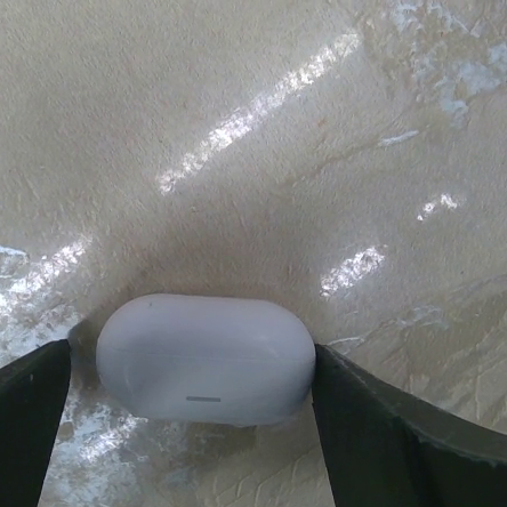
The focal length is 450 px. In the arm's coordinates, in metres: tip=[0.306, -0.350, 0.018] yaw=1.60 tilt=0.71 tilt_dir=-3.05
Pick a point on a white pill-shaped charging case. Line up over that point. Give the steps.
White pill-shaped charging case: at (222, 360)
Going straight down, the gripper lands at: (188, 351)
Offset right in the image ≈ 0.011 m
Offset up in the image ≈ 0.005 m (measured in the arm's xy plane; from this camera angle, the point appears below the landing spot)
Image right, in the arm's axes = (cos(yaw), sin(yaw)) = (cos(1.60), sin(1.60)) = (-0.029, 1.000)
Image up, in the arm's axes = (-sin(yaw), cos(yaw)) = (-1.000, -0.029)
Move = offset right · image right + offset up · image up = 0.011 · (-0.029, 1.000) + 0.005 · (-1.000, -0.029) = (-0.005, 0.011) m
Goal = tip + move = (0.306, -0.350) + (-0.005, 0.011) = (0.301, -0.339) m
Length of the move = √((-0.005)² + 0.011²) = 0.012 m
Lined up before the move (within 0.02 m)? 0.012 < 0.02, so yes
